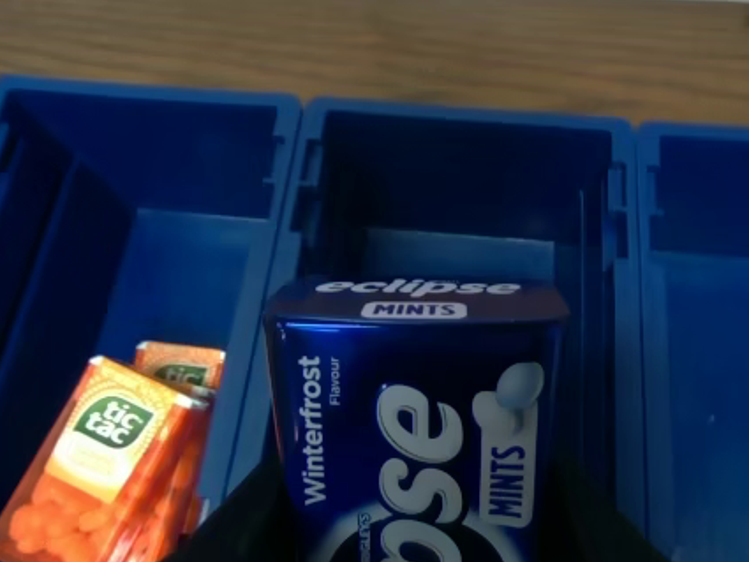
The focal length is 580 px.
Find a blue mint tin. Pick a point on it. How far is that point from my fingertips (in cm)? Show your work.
Where the fingertips would meet: pixel (444, 447), depth ~ 9.9 cm
Blue mint tin: pixel (418, 432), depth ~ 6.6 cm
Ahead = object depth - fingertip depth = 6.6 - 9.9 = -3.3 cm
Right of the fingertips ~ -0.3 cm
Down from the fingertips ~ -1.2 cm
Distance = sqrt(ahead**2 + right**2 + down**2) = sqrt((-3.3)**2 + (-0.3)**2 + (-1.2)**2) = 3.5 cm
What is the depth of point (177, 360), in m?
0.19
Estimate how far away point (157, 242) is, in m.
0.24
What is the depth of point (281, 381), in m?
0.07
